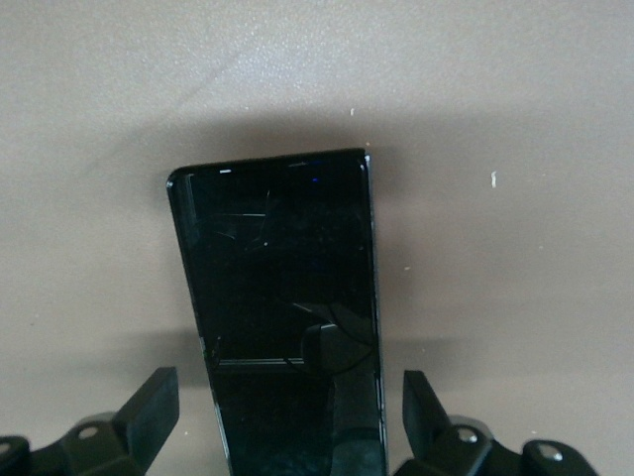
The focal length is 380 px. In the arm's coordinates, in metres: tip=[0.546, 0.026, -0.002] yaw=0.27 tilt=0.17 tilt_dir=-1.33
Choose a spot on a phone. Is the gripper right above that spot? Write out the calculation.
Phone: pixel (277, 297)
Going straight down, the gripper lands at: (294, 379)
Error right in the picture: about -0.003 m
Error up in the picture: about 0.044 m
Picture right, in the arm's axes = (cos(yaw), sin(yaw)) = (cos(0.27), sin(0.27)) = (0.964, 0.267)
Picture up, in the arm's axes = (-sin(yaw), cos(yaw)) = (-0.267, 0.964)
Move = error right * picture right + error up * picture up = -0.003 * (0.964, 0.267) + 0.044 * (-0.267, 0.964) = (-0.015, 0.042) m
Target = tip + move = (0.546, 0.026) + (-0.015, 0.042) = (0.531, 0.068) m
Length of the move = sqrt((-0.015)^2 + 0.042^2) = 0.045 m
Lined up (within 0.02 m)? 0.045 >= 0.02, so no
